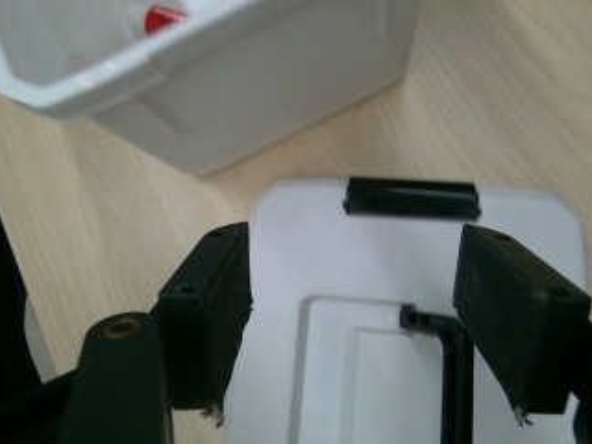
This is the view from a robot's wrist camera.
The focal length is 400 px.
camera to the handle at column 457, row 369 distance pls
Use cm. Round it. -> 15cm
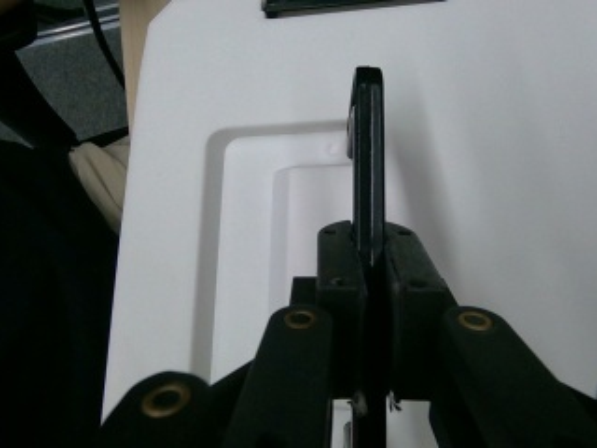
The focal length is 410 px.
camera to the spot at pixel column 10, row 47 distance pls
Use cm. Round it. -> 44cm
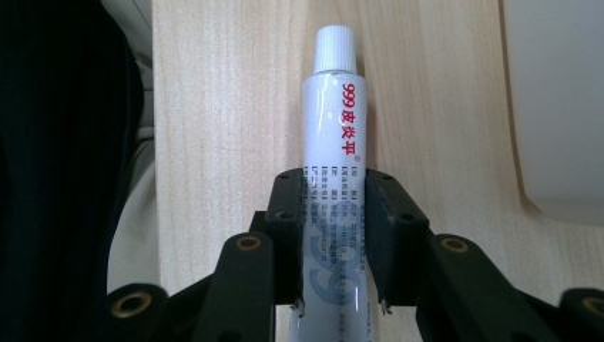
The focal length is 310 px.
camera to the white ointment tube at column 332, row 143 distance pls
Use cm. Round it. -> 8cm
